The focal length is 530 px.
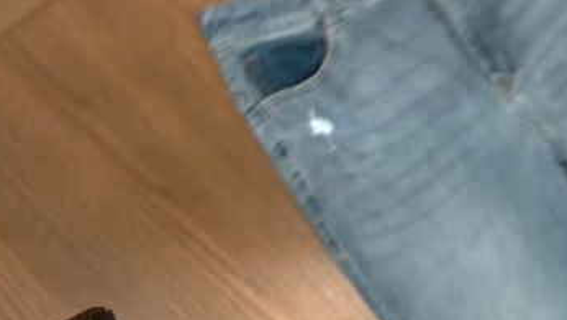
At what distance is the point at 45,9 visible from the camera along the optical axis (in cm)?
49.9

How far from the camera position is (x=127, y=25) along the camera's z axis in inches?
19.48

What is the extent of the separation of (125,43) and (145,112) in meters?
0.064

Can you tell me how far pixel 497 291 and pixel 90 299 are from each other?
34.7cm

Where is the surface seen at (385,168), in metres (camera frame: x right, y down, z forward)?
(0.093, 0.007, 0.474)

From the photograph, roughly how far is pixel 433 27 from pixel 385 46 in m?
0.051

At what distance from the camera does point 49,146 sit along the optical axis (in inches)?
19.04

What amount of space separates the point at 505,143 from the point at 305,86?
0.194 m

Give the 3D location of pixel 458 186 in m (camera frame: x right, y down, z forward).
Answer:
(0.160, 0.024, 0.470)

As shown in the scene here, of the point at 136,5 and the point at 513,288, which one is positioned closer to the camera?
the point at 513,288

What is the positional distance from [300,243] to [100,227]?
0.543ft

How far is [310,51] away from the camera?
0.483 m

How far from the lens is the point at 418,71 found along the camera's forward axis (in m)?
0.483

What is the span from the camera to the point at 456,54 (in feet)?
1.591

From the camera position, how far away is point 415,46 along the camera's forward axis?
1.595 feet

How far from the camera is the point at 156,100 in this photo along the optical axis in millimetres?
486

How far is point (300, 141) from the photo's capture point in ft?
1.569

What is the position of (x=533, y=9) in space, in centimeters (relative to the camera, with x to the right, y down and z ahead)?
(24.5, -14.9, 48.8)

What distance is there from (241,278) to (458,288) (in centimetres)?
19.0
